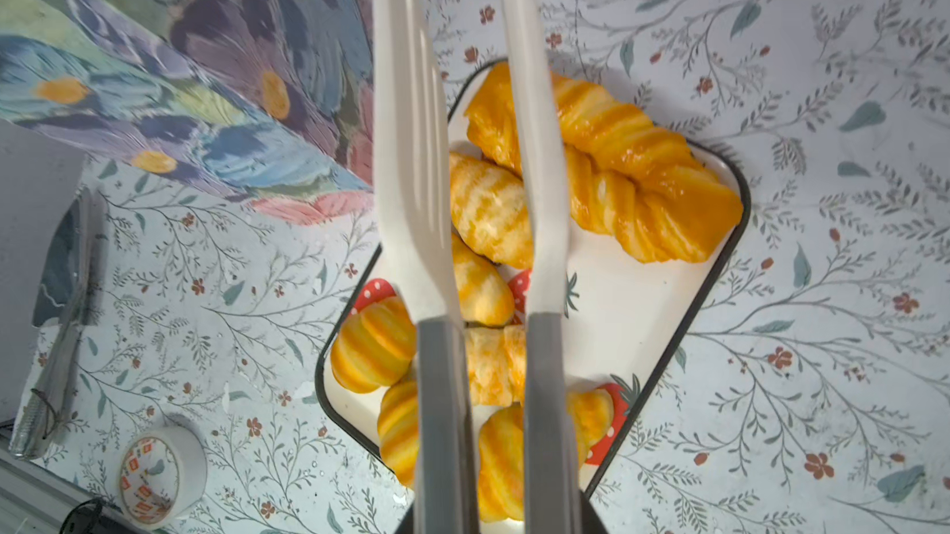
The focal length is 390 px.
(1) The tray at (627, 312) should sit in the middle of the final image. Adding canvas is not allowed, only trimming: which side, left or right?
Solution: left
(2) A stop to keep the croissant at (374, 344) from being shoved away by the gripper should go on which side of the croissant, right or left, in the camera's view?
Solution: left
